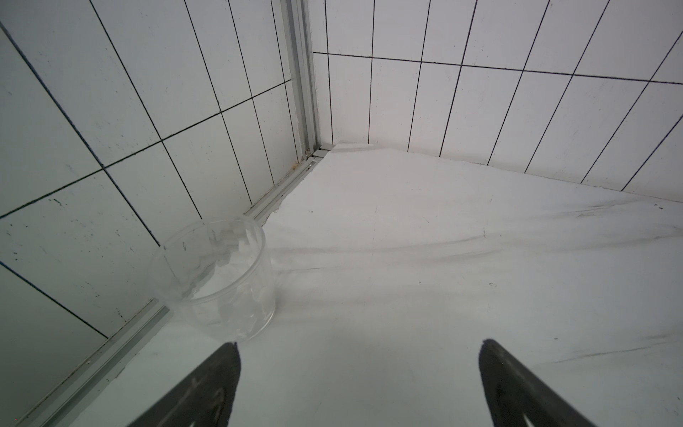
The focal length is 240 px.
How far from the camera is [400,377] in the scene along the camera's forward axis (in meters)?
0.17

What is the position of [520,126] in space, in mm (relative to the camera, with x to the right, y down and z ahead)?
(246, -122, 355)

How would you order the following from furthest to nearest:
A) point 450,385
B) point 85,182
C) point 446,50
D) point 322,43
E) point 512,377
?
point 322,43
point 446,50
point 85,182
point 450,385
point 512,377

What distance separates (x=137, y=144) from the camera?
0.762 ft

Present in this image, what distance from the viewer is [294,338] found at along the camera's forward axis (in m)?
0.19

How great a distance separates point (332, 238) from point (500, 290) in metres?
0.17

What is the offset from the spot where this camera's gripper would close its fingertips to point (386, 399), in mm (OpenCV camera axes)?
(21, 64, 63)

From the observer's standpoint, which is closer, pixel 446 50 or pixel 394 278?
pixel 394 278

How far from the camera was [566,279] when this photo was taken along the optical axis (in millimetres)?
229

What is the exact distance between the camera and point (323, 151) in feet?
1.54

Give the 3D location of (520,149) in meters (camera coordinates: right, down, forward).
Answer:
(0.258, -0.095, 0.372)

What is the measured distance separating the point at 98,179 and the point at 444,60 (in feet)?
1.37

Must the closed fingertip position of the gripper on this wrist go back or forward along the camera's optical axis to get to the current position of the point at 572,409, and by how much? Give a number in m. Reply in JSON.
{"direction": "back", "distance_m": 0.032}

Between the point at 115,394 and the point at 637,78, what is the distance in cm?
57.7

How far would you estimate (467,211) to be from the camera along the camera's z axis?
0.978 ft

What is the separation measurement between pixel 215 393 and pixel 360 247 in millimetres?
185

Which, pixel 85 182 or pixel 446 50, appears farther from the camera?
pixel 446 50

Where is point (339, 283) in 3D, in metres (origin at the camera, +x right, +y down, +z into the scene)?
(-0.013, 0.060, 0.224)

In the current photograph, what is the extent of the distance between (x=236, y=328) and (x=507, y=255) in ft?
0.85

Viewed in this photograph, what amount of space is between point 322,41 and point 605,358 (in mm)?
486

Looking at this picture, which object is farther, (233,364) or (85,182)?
(85,182)

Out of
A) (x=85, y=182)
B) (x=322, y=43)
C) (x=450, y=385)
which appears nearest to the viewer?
(x=450, y=385)

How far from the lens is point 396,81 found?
38.4 centimetres

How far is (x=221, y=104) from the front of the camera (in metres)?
0.31

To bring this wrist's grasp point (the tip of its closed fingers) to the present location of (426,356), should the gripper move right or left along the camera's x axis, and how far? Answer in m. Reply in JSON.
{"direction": "right", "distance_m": 0.054}

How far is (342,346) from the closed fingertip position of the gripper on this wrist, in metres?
0.10

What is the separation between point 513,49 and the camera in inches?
12.24
